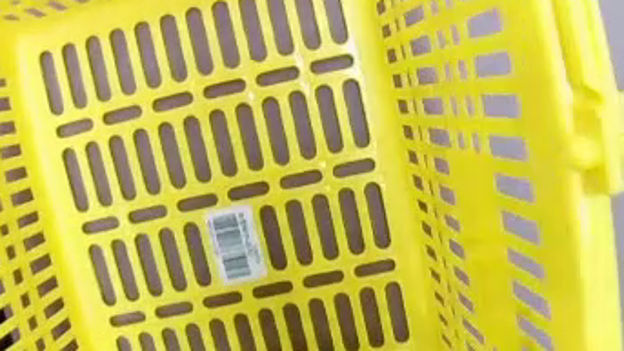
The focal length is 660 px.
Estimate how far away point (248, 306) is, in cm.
35.0
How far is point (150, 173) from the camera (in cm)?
33.8
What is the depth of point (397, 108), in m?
0.316
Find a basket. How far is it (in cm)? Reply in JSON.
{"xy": [139, 111], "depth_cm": 33.1}
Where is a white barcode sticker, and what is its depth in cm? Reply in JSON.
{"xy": [235, 240], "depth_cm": 34.0}
